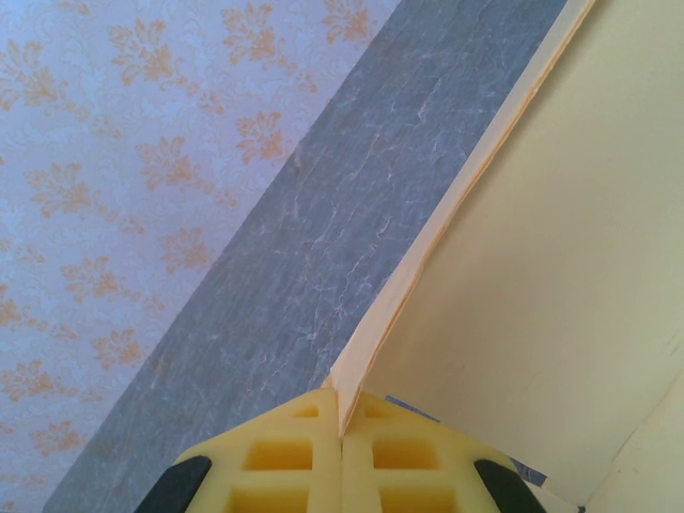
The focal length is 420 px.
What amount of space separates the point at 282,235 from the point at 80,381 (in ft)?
1.004

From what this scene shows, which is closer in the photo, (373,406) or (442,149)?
(373,406)

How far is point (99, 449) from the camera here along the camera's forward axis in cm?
47.7

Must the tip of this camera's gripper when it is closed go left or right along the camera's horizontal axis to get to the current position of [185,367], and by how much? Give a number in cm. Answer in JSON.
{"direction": "left", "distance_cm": 14.7}

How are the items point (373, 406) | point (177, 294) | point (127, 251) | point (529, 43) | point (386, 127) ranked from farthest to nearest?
1. point (177, 294)
2. point (127, 251)
3. point (386, 127)
4. point (529, 43)
5. point (373, 406)

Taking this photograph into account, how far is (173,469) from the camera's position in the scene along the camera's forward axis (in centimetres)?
6.1

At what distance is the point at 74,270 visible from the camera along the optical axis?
0.415m

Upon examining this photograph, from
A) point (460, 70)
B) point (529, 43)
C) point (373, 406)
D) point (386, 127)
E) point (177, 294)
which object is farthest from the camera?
point (177, 294)

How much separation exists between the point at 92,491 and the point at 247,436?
494 mm

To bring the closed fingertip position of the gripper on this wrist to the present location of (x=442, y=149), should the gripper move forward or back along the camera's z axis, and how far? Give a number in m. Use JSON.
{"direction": "forward", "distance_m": 0.174}

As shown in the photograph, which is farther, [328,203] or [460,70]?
[328,203]

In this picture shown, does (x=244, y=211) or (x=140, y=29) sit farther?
(x=244, y=211)

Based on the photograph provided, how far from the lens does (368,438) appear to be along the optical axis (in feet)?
0.229

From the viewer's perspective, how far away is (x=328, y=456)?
0.211 ft

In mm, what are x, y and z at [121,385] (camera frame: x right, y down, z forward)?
(-255, 151, 493)

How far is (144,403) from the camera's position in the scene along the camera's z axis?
0.438 metres

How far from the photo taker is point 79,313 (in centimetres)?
43.7

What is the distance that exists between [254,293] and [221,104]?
18.2 centimetres

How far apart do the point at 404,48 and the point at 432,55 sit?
0.045m

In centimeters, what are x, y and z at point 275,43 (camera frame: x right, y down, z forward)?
(-5.7, -19.8, 38.7)

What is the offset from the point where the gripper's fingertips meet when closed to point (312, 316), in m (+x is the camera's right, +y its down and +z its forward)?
(-0.018, 0.006, 0.198)

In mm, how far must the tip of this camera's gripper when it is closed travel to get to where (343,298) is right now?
183

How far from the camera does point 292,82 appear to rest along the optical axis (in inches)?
16.07

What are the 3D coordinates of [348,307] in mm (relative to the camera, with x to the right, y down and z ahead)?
(8, 32, 268)

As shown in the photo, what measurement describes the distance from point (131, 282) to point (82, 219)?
0.266 ft

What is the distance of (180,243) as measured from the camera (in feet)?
1.447

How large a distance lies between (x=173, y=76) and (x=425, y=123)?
0.758 ft
